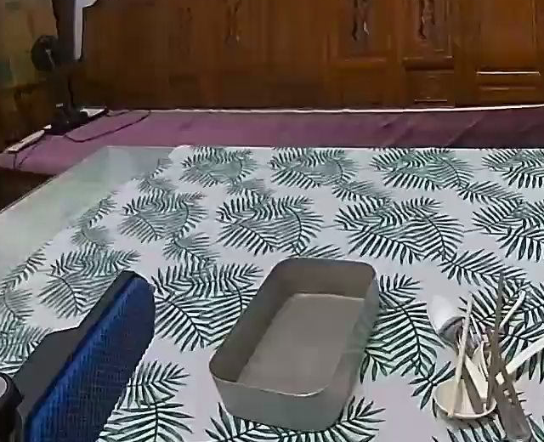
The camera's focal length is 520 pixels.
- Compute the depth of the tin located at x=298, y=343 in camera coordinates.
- 57.2 cm
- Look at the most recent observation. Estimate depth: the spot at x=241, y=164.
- 107.0 cm
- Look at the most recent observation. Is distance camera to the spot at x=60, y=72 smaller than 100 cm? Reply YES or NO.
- NO
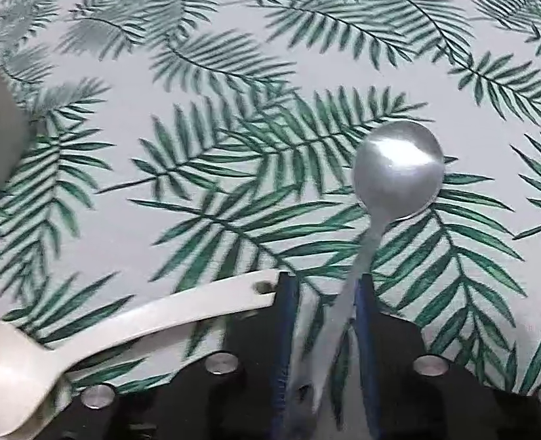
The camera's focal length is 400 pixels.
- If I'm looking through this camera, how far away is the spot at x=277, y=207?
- 18.8 cm
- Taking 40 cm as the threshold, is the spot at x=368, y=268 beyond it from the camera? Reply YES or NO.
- NO
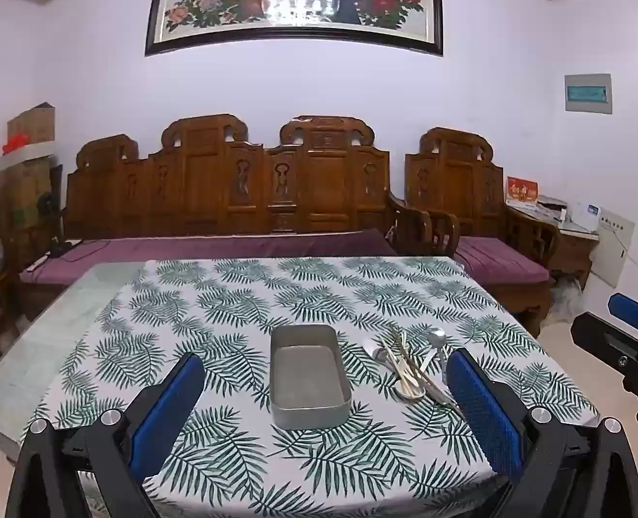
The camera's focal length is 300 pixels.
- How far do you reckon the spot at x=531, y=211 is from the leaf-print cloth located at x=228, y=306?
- 189.4 cm
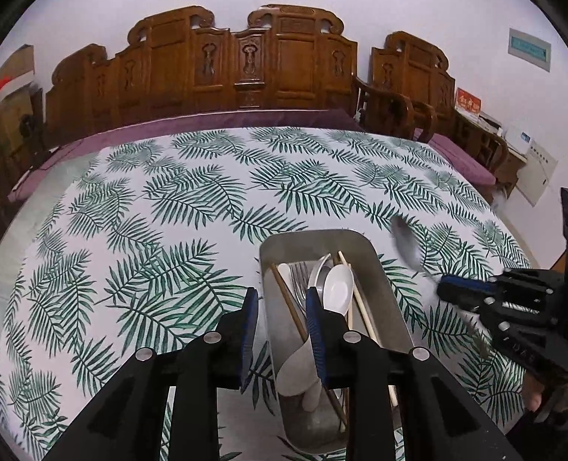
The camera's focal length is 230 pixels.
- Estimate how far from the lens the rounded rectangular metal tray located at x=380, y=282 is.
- 21.8 cm
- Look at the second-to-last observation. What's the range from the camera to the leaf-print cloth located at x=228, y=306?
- 72.0 cm
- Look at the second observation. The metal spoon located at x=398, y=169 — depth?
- 17.1 cm
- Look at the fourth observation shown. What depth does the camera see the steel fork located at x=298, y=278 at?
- 26.3 cm
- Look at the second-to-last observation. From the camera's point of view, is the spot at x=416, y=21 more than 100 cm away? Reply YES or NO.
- YES
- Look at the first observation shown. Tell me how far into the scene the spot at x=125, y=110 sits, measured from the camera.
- 209.1 cm
